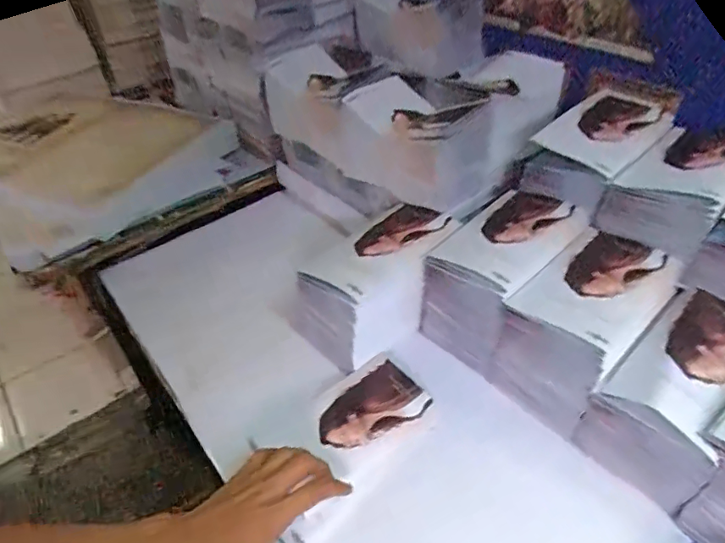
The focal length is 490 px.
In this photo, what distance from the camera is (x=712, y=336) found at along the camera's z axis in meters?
0.474

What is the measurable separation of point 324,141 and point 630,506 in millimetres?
565

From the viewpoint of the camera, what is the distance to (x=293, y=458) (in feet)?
1.458

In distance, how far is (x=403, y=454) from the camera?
0.505 meters

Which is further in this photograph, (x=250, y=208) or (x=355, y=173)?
(x=250, y=208)

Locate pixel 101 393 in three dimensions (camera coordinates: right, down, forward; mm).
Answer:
(-896, 420, 1696)

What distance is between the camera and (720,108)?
0.587 metres

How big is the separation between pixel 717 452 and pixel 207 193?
72.8 centimetres

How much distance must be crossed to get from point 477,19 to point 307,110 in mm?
296

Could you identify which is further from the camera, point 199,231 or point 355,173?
point 199,231

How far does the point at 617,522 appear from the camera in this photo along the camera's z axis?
18.18 inches

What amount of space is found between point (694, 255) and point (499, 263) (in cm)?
19.9

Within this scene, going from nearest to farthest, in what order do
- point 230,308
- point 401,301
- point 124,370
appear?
point 401,301 → point 230,308 → point 124,370

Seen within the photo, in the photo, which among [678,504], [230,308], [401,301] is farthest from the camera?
[230,308]

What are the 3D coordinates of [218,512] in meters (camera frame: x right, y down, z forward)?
(-0.119, 0.201, 0.410)

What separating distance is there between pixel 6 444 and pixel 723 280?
1965 millimetres

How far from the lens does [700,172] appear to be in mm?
515

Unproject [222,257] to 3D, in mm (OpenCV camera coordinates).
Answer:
(-261, -26, 920)

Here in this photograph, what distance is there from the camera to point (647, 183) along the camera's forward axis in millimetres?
524

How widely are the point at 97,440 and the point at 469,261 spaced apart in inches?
57.89

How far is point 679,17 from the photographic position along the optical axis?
59.5 cm

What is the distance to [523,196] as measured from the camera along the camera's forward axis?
23.94 inches

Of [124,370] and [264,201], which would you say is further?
[124,370]
